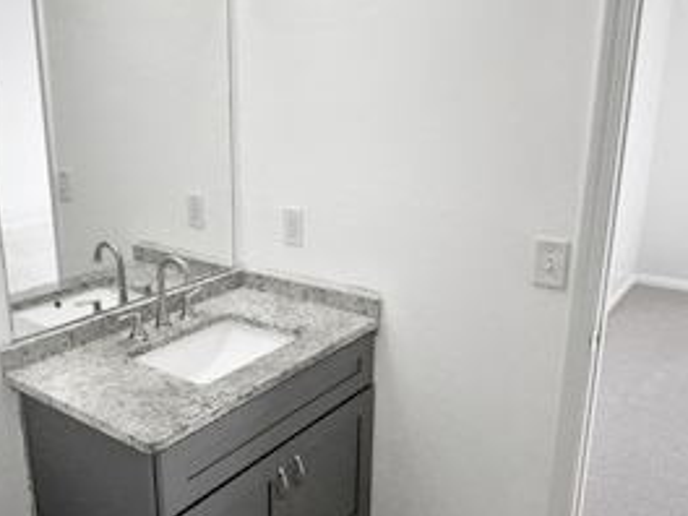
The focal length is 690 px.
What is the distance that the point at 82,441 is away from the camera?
1.52 metres

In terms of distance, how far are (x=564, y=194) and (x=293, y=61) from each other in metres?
0.86

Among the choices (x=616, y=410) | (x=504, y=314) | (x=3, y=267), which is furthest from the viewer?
(x=616, y=410)

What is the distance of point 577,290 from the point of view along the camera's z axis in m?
1.75

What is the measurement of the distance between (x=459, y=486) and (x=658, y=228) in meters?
3.75

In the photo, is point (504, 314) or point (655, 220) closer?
point (504, 314)

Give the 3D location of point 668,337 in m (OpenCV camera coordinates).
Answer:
(1.86, 0.47, 4.25)

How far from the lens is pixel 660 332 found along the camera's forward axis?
14.2 feet

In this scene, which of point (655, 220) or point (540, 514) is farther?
point (655, 220)

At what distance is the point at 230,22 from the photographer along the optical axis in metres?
2.10

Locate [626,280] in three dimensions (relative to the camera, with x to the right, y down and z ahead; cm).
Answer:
(199, 17, 519)

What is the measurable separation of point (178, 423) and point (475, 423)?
0.92 metres

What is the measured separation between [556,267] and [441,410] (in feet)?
1.84

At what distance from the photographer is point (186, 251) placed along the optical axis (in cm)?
216

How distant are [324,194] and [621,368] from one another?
93.3 inches

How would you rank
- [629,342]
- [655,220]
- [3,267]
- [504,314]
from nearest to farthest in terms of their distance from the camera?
[3,267]
[504,314]
[629,342]
[655,220]

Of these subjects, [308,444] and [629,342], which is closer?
[308,444]

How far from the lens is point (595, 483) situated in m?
2.71

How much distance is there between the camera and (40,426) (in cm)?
162

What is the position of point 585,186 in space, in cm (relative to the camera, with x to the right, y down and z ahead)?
(55, -17, 169)

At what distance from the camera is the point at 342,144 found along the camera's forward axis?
202 centimetres

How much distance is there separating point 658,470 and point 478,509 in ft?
3.72

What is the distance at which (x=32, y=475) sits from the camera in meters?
1.70
